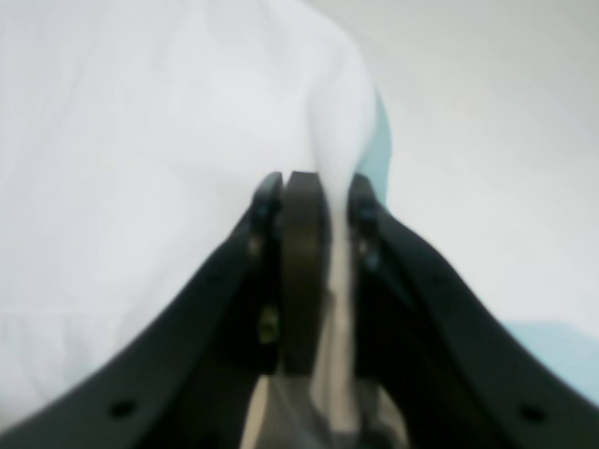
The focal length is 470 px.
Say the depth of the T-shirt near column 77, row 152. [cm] It's about 14.1 centimetres away.
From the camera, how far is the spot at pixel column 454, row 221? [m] 0.111 metres.
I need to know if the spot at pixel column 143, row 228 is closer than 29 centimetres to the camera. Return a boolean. true
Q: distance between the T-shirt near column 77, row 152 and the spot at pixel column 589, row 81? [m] About 0.136 metres, straight-line.
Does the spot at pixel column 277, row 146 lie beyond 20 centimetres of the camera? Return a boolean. false
